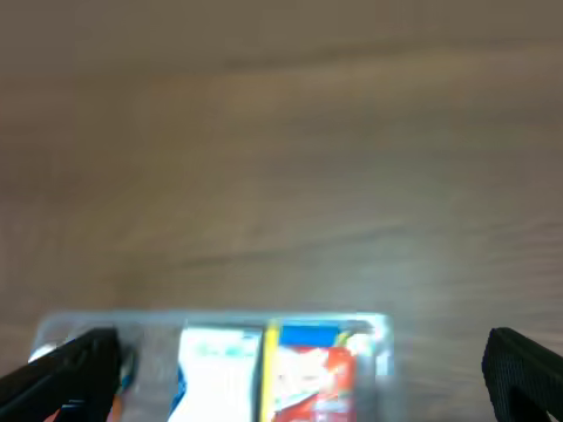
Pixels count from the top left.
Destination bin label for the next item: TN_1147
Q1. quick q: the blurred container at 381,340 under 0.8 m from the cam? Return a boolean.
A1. True

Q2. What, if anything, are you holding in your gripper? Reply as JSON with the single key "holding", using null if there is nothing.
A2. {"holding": null}

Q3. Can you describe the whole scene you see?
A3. A clear container with several colourful items in it, including a white one and a red, blue and yellow one, sits on a brown wood-look surface. The rest of the surface in view is bare, and the picture is rather blurry. Two dark gripper fingers show at the lower corners.

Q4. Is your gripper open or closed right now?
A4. It is open.

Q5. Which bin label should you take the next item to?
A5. The next item should go to the bin labelled TN_1147.

